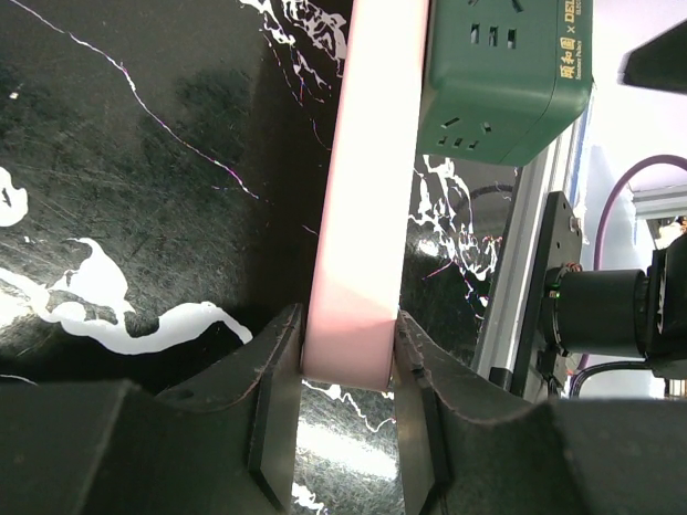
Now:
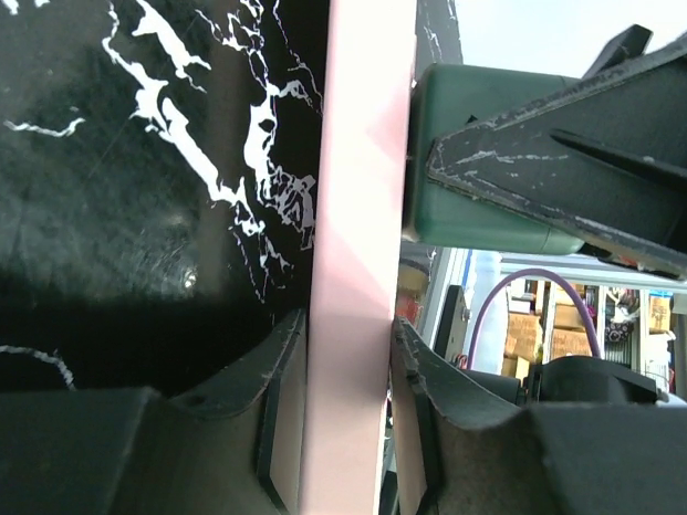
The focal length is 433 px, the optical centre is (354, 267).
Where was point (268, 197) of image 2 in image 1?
[295, 18]
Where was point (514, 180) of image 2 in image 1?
out of view
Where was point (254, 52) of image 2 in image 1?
out of view
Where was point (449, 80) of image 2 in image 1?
out of view
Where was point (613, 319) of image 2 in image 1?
out of view
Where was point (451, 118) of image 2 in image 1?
out of view
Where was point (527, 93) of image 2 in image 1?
out of view
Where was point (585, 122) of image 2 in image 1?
out of view
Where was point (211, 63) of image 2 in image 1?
out of view
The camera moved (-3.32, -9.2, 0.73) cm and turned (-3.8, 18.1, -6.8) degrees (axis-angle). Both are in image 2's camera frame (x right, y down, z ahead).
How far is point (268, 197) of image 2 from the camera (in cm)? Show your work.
Match in image 1: (295, 18)
Lens distortion: small
Corrected for the turn = (295, 18) rotated by (3.8, -18.1, 6.8) degrees = (176, -62)
Disparity in y = -62 - 197 = -259 px
Pixels from centre = -62 - 267 = -329 px
Depth = (focal length × move down - pixels from centre × move ahead) / disparity = (433 × (-9.2) - (-329) × 0.73) / (-259) = (-3983.6 - (-240.17)) / (-259) = -3743.43 / (-259) = 14.5 cm
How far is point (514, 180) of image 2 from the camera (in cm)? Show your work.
Match in image 1: out of view, so can't triangulate
Depth ≈ 12.3 cm
